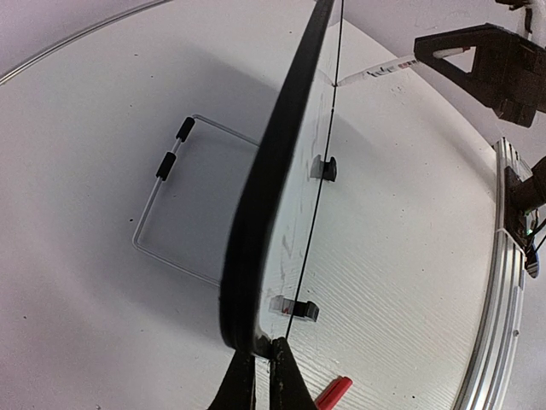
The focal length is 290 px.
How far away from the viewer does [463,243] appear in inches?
14.06

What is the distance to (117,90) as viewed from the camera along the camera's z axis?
11.75 inches

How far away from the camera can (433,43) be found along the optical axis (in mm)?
185

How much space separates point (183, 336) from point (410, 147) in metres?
0.400

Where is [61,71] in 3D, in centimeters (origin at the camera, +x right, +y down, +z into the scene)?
(-26.6, -16.7, 28.9)

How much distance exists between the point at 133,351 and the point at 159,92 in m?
0.276

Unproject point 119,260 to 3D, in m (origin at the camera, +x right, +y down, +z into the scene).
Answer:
(-0.124, 0.051, 0.222)

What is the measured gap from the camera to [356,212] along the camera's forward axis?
31.7cm

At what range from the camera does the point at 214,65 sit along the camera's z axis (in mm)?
361

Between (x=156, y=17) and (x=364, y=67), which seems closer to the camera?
(x=156, y=17)

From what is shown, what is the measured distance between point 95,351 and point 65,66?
34.3 centimetres

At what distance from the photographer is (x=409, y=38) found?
537 mm

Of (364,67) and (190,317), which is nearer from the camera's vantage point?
(190,317)

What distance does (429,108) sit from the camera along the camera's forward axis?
1.612 feet

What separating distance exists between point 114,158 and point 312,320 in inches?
9.61

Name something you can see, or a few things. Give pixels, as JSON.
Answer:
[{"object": "thin wire stand", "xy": [166, 218]}]

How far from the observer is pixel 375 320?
0.870 feet

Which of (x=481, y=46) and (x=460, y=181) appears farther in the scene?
(x=460, y=181)
